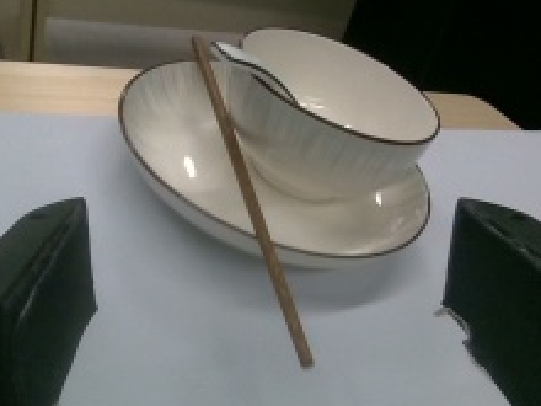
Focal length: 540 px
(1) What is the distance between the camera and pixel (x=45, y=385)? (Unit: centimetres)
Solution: Somewhere near 7.3 cm.
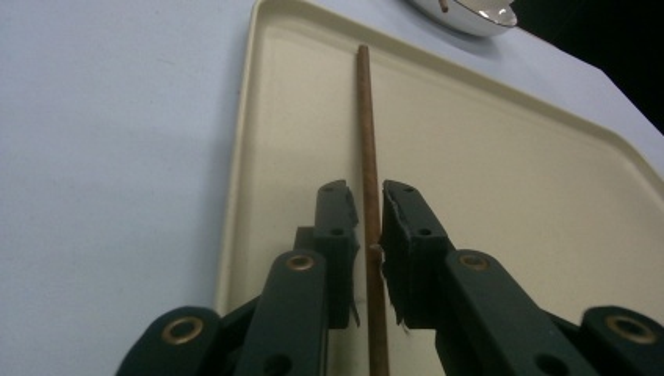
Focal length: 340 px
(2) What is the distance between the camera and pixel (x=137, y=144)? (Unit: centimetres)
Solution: Somewhere near 11.9 cm.
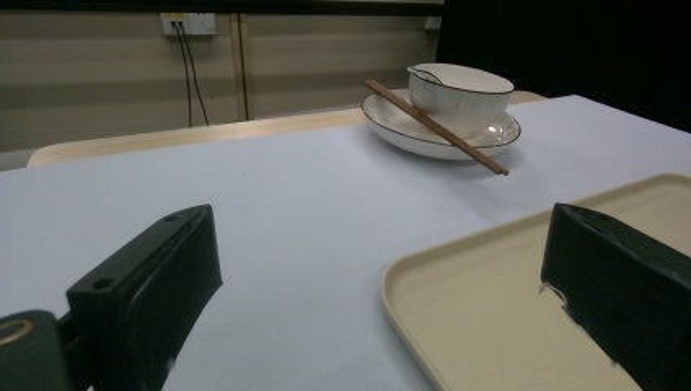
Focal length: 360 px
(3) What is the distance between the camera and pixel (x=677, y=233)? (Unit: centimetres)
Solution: Somewhere near 29.2 cm.
